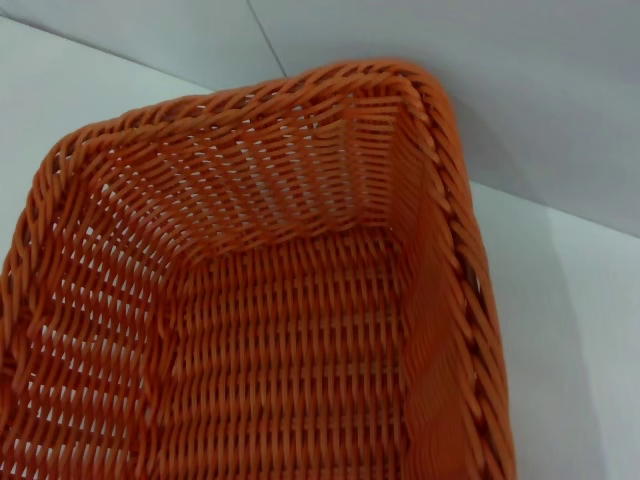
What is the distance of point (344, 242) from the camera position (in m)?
0.356

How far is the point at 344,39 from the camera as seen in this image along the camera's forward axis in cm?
29.6

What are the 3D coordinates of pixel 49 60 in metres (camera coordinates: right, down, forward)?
(-0.249, -0.163, 0.549)

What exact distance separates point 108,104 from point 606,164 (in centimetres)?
37.8

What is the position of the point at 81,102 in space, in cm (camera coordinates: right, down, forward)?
(-20.1, -11.4, 50.2)

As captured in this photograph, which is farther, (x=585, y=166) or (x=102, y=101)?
(x=102, y=101)

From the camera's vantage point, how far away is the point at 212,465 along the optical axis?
0.307 m

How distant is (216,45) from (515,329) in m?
0.247

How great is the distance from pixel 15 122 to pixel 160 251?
248mm

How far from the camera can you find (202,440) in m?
0.319

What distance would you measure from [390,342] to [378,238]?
0.211 ft

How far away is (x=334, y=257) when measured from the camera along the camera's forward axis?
1.154 feet

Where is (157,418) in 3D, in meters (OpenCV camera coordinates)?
(-0.093, 0.097, 0.334)

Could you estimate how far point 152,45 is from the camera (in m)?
0.444

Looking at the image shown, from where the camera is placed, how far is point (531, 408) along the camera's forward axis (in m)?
0.283

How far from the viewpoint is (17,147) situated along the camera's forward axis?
1.636 feet

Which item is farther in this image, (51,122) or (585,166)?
(51,122)

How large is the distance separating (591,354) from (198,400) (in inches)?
8.00

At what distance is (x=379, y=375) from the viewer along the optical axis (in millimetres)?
308

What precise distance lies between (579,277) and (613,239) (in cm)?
2.7

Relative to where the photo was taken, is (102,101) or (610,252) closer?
(610,252)
